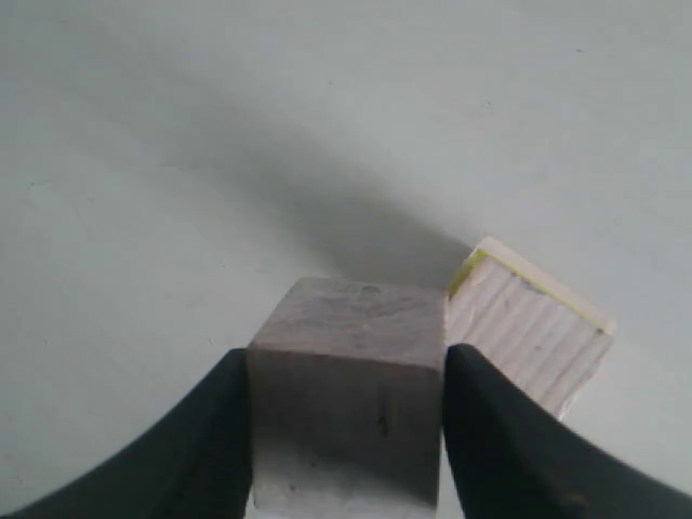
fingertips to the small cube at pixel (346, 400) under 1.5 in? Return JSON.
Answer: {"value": true}
